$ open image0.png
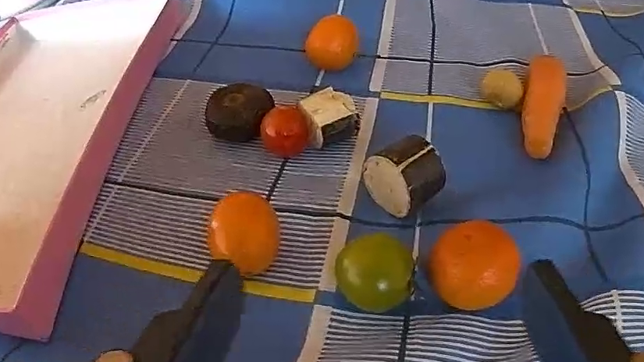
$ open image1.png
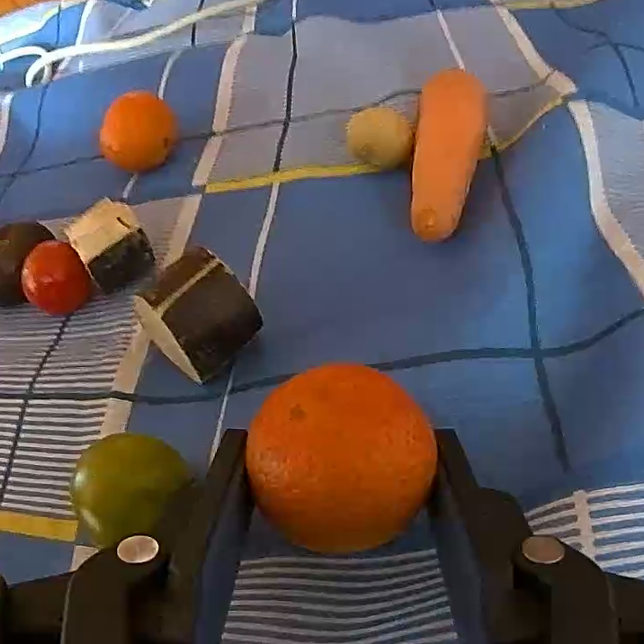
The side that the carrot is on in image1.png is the right.
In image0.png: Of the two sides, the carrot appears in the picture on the right.
